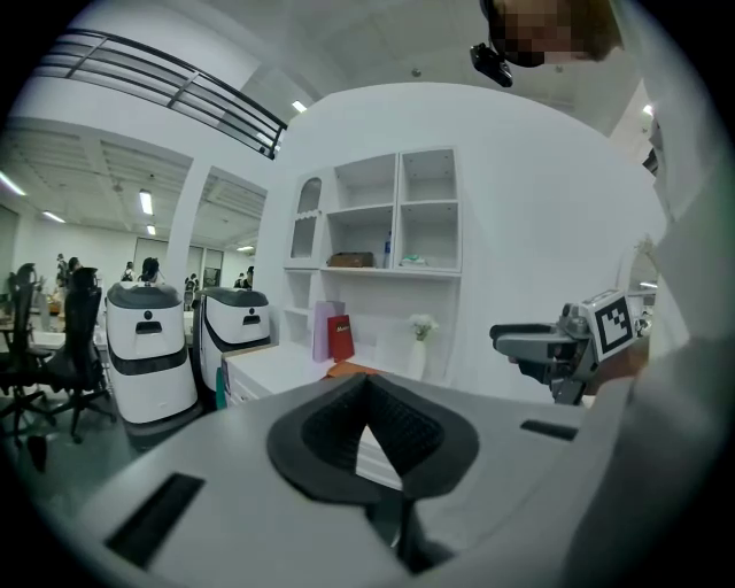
Prompt: Depth reading at the box seen at <346, 369>?
Response: 0.693 m

Prompt: Estimate the real-world distance between point <478, 380> and point <361, 338>.
Response: 0.730 m

Prompt: I'm wondering how far point <279, 148> is from point <417, 223>.
Response: 2.415 m

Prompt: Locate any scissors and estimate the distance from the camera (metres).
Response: I can't tell, because I don't see any scissors.

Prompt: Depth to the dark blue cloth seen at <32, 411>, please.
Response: I'd need a view that shows the dark blue cloth, and this one doesn't.

